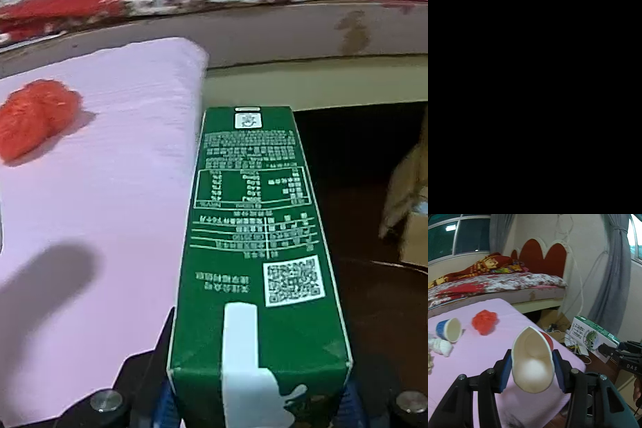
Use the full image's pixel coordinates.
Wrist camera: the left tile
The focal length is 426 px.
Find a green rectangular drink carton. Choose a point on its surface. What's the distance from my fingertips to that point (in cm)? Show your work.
Where the fingertips would meet: pixel (258, 328), depth ≈ 12.9 cm
Green rectangular drink carton: pixel (261, 246), depth ≈ 10.9 cm
Forward = object depth - fingertip depth = 10.9 - 12.9 = -2.0 cm
Right of the fingertips ≈ 0.1 cm
Down from the fingertips ≈ -2.7 cm
Total distance = √(forward² + right² + down²) = √((-2.0)² + 0.1² + (-2.7)²) = 3.4 cm
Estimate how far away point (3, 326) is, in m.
0.201
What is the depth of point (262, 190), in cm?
12.6
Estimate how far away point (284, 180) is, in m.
0.130
